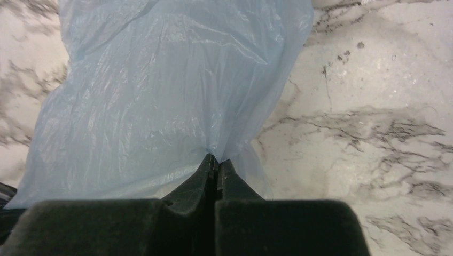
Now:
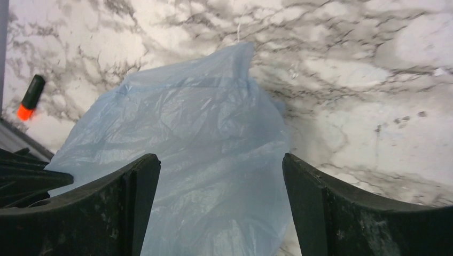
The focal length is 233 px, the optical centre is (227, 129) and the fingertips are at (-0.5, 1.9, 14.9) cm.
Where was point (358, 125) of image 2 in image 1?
[305, 71]
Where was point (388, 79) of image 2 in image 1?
[322, 18]
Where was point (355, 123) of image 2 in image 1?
[302, 70]
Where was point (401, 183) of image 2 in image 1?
[358, 119]
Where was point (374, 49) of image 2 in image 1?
out of view
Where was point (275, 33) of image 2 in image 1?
out of view
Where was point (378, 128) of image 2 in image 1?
[324, 69]
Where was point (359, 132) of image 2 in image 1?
[308, 78]
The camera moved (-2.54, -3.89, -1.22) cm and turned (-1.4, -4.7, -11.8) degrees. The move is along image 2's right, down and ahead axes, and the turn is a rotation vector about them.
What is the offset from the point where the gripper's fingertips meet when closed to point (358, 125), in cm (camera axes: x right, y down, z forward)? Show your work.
In image 1: (305, 71)
Lens distortion: small
With the camera's turn undone = (305, 71) rotated by (1.4, 4.7, 11.8) degrees = (339, 83)
Shift in y = 83 − 125 = -42 px
Pixels from centre = 83 − 129 = -46 px
Depth = (focal length × move down − pixels from centre × move ahead) / shift = (233 × (-3.89) − (-46) × (-1.22)) / (-42) = (-906.37 − 56.12) / (-42) = -962.49 / (-42) = 22.9 cm
Right of the camera = (x − centre x) × depth / focal length = (358 − 227) × 22.9 / 233 = 12.9 cm
Down from the camera = (y − centre y) × depth / focal length = (125 − 129) × 22.9 / 233 = -0.4 cm
Offset = (right, down, depth) − fingertips = (12.9, -0.4, 22.9) − (-0.5, 1.9, 14.9) = (13.4, -2.3, 8.0) cm
If I closed now, would that point be between the fingertips? no
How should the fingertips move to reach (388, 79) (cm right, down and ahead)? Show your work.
In image 1: (322, 18)
Lens distortion: small
With the camera's turn undone = (322, 18) rotated by (1.4, 4.7, 11.8) degrees = (369, 31)
Shift in y = 31 − 79 = -48 px
Pixels from centre = 31 − 129 = -98 px
Depth = (focal length × move down − pixels from centre × move ahead) / shift = (233 × (-3.89) − (-98) × (-1.22)) / (-48) = (-906.37 − 119.56) / (-48) = -1025.93 / (-48) = 21.4 cm
Right of the camera ≈ 15.0 cm
Down from the camera ≈ -4.7 cm
Offset = (right, down, depth) − fingertips = (15.0, -4.7, 21.4) − (-0.5, 1.9, 14.9) = (15.5, -6.6, 6.5) cm
If I closed now, would that point be between the fingertips? no
